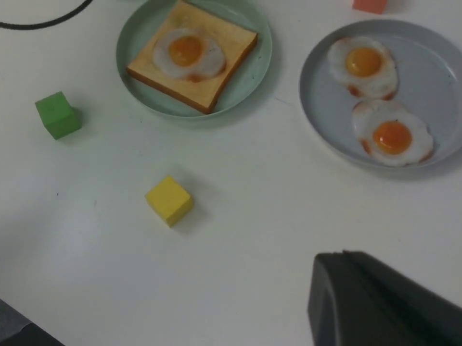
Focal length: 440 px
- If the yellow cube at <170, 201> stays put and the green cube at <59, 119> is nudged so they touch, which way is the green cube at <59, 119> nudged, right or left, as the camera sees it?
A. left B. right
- B
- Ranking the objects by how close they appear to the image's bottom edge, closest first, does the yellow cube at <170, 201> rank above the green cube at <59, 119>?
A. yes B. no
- A
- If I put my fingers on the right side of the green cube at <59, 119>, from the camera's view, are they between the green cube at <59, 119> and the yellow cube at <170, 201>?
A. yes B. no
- A
